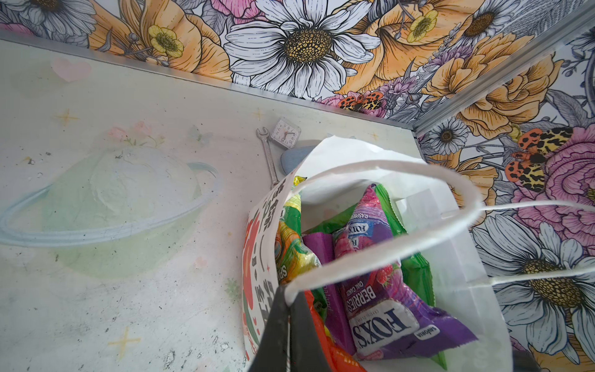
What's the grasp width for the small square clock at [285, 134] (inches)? My estimate is 2.3 in.
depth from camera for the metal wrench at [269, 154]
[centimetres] Depth: 45.9 cm.
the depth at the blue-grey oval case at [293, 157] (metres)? About 0.445 m.
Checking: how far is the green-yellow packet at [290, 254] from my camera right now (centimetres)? The camera is 20.3 cm from the green-yellow packet at [290, 254].
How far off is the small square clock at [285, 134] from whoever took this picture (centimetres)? 47.4 cm from the camera.
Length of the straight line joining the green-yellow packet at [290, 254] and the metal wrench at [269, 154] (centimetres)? They're about 28.6 cm apart.
